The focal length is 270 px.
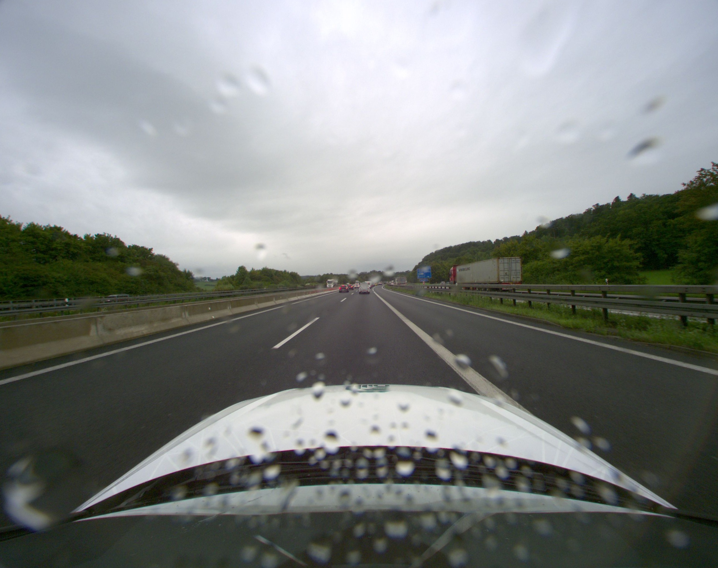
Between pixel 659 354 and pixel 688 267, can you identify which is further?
pixel 688 267

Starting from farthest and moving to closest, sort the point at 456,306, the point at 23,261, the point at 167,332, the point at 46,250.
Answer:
the point at 46,250, the point at 23,261, the point at 456,306, the point at 167,332

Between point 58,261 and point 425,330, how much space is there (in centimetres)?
6327

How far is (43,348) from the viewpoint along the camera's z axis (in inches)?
235

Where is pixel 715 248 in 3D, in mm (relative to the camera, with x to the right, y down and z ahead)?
(24493, -2299, 18709)

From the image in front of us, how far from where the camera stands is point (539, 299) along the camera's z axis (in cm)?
1174

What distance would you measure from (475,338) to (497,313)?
7.43 meters

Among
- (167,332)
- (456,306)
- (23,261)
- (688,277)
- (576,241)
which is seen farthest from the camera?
(23,261)

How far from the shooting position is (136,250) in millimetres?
66310

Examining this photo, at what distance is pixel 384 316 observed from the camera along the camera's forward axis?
1245cm

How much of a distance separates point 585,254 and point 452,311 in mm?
28562

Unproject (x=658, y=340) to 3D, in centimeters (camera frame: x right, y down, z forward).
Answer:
(696, 134, 635)

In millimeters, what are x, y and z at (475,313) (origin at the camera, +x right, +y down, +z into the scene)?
(5390, 1498, 12976)

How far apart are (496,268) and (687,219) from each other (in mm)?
13544

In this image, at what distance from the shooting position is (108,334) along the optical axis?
296 inches

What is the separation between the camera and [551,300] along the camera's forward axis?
10956 mm

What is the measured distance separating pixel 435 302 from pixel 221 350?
1767cm

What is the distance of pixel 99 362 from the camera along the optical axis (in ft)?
18.6

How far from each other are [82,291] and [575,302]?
60846mm

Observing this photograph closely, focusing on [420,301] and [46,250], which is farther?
[46,250]

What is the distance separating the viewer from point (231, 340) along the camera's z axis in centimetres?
763

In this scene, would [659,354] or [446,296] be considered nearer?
[659,354]

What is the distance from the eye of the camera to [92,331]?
711cm
